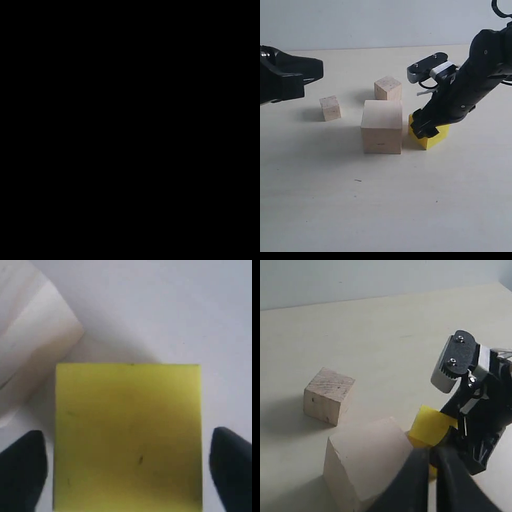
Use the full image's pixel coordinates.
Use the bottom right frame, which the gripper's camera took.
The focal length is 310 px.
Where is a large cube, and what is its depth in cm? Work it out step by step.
Location: (361, 459)
Edge pixels: (330, 492), (395, 422)
Apparent span = sqrt((395 - 330)^2 + (492 - 422)^2) = 96 px
Physical span ≈ 10.6 cm
Depth = focal length * physical span / apparent span = 310 * 10.6 / 96 = 34.2 cm
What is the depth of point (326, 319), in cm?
59.8
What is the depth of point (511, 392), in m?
0.313
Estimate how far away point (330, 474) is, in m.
0.347
